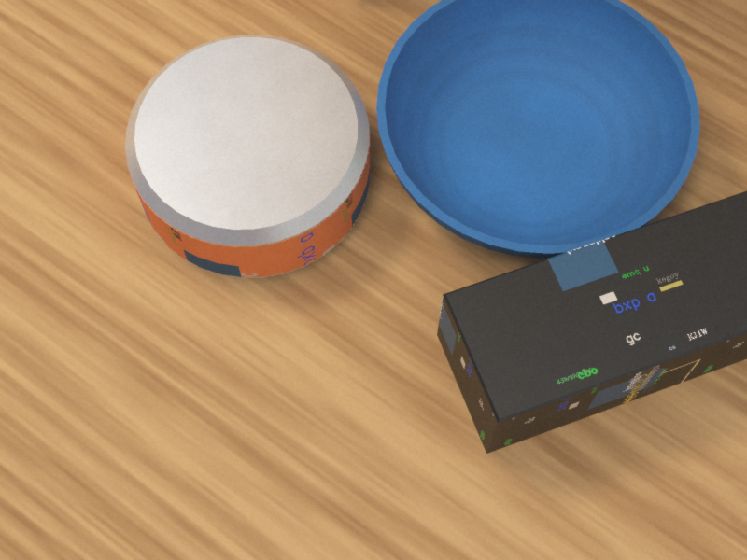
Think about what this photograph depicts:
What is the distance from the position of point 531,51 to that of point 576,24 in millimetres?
19

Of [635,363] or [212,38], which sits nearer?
[635,363]

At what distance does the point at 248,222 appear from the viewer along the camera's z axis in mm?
372

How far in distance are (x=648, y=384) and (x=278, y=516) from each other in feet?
0.424

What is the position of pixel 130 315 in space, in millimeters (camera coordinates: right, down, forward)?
(-86, 13, 396)

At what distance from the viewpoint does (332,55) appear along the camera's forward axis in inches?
17.34

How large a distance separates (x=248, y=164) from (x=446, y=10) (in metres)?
0.097

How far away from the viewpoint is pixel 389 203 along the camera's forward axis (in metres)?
0.414

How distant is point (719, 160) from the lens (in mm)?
422

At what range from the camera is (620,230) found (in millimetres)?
374

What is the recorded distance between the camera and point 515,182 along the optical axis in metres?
0.413

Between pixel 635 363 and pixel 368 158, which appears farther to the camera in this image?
pixel 368 158

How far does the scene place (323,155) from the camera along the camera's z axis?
382 mm

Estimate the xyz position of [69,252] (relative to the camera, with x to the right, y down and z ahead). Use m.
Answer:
(-0.110, -0.010, 0.406)

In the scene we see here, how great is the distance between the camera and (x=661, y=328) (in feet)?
1.160

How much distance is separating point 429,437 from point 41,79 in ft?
0.676

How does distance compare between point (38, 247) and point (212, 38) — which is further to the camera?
point (212, 38)
